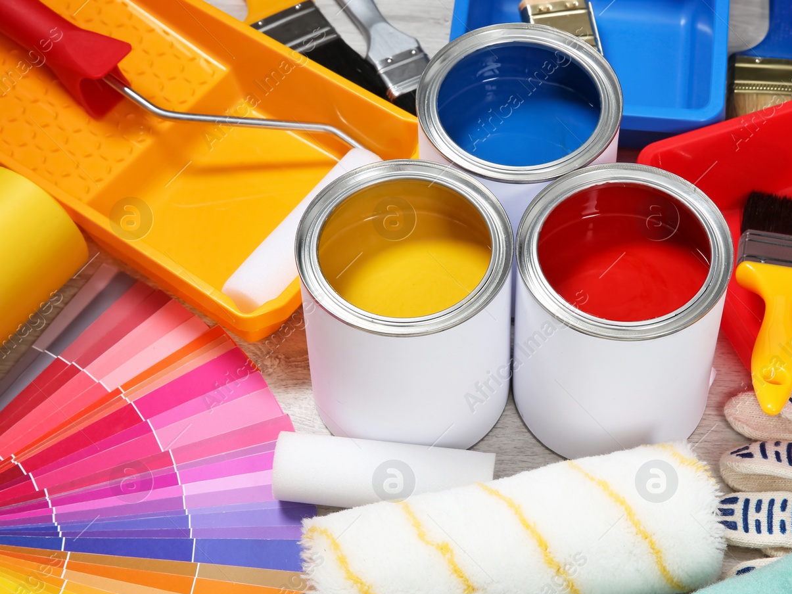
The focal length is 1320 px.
need width of the can of yellow paint at 407,303
Reply in plain English.
Answer: I'd say 4.0 inches.
How much jaw opening does the can of blue paint at 520,108 require? Reply in plain English.
Answer: Around 4.1 inches across.
Determine the distance from the paint roller at 508,553 to the brush with yellow handle at 783,282. Reply in plain English.
Answer: Approximately 8.0 inches.
is the white paint can at 618,308 over 6 inches wide
Return a boolean.
Answer: False
